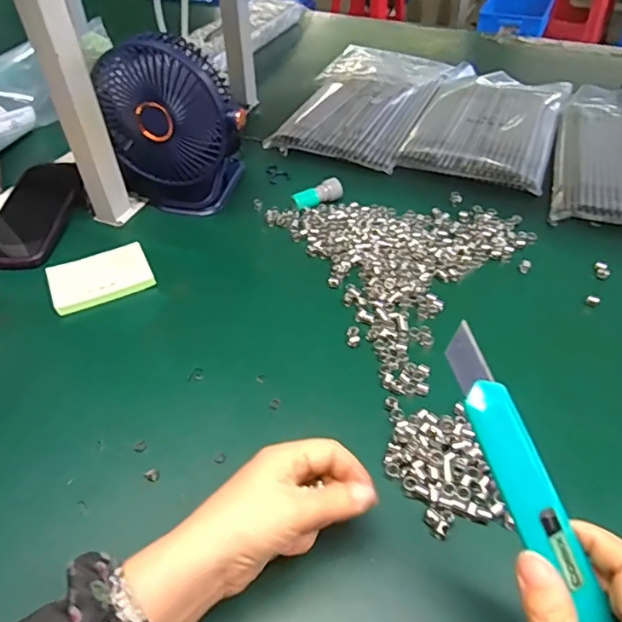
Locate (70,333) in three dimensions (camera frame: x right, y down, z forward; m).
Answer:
(-0.229, 0.021, 0.507)

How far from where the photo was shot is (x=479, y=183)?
2.225 ft

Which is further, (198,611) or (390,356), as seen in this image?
(390,356)

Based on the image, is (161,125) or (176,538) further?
(161,125)

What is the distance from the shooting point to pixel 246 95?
834mm

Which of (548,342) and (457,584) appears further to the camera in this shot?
(548,342)

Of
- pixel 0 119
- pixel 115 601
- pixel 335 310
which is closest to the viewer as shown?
pixel 115 601

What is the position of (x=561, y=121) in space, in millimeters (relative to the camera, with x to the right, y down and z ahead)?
(360, -272, 766)

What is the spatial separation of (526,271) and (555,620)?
0.395 metres

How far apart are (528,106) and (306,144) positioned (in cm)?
34.7

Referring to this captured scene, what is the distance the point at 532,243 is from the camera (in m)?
0.582

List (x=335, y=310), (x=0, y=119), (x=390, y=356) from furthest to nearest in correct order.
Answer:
(x=0, y=119) > (x=335, y=310) > (x=390, y=356)

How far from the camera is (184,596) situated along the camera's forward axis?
0.899 feet

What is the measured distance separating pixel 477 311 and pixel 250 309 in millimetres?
221

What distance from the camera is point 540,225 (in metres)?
0.614

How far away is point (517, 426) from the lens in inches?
9.80

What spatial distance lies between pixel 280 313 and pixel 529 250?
27.9 cm

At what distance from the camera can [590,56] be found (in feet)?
3.330

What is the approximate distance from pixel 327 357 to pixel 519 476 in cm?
25.1

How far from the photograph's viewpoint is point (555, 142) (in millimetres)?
718

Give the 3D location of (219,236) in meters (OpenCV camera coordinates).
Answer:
(-0.105, -0.086, 0.614)

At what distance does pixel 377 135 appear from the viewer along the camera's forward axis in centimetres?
74.4

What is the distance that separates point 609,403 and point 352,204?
1.127 ft
